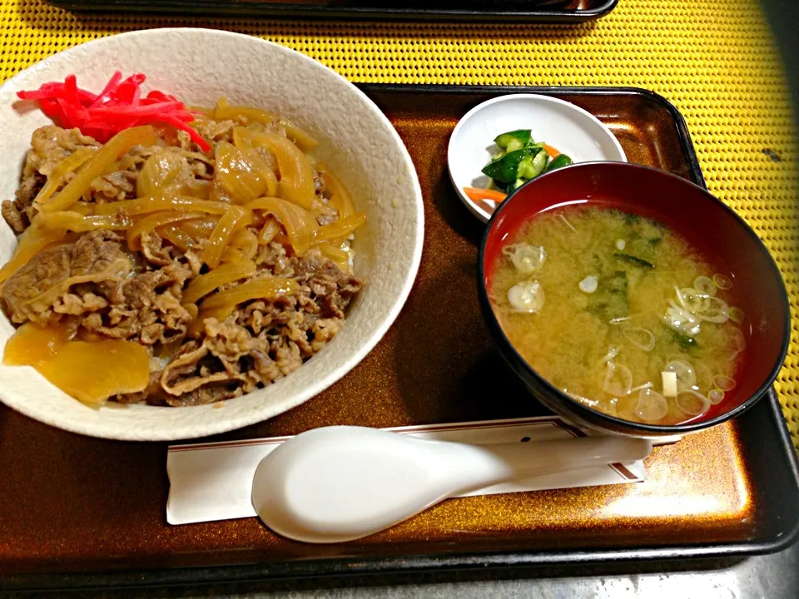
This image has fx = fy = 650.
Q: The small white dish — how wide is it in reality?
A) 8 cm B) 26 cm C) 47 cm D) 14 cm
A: A)
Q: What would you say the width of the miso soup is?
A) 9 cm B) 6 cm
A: A)
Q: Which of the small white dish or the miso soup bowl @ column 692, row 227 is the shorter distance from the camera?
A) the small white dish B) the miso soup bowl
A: B)
